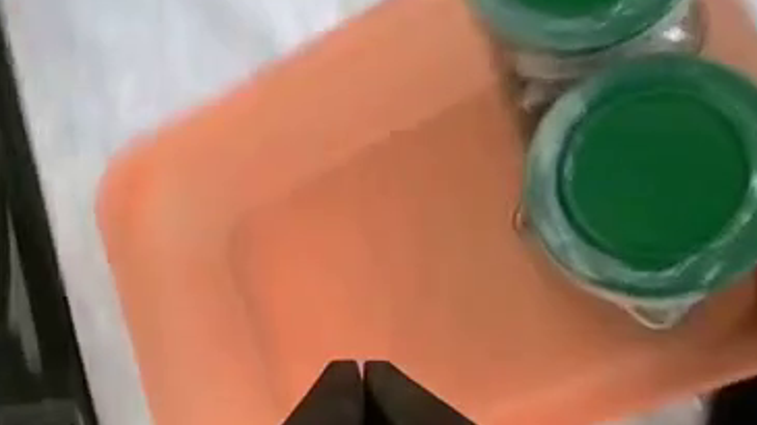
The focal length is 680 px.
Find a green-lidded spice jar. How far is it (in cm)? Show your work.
Position in the image: (660, 195)
Endpoints: (572, 89), (751, 268)
Apparent size = √((751 - 572)² + (268 - 89)²) = 253 px
True size ≈ 4.4 cm
Distance from the camera = focal length × true size / apparent size = 680 × 4.4 / 253 = 11.8 cm
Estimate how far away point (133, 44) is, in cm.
31.1
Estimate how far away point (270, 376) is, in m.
0.262
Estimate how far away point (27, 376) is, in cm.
28.9
